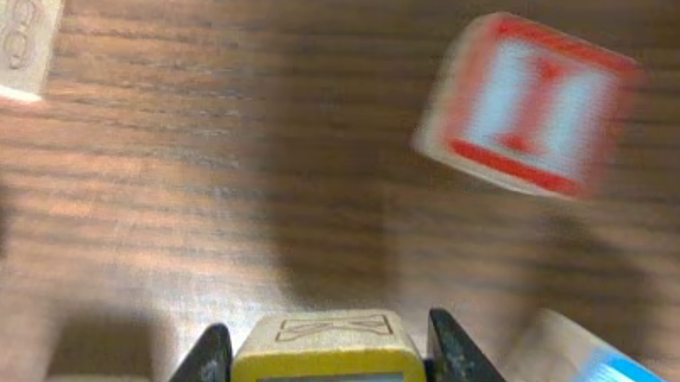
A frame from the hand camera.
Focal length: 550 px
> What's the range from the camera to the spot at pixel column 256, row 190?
About 0.140 m.
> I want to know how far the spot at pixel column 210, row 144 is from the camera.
About 0.140 m.
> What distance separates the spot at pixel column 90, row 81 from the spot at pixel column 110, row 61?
About 0.008 m.
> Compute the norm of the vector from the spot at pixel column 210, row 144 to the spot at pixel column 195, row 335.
About 0.050 m.
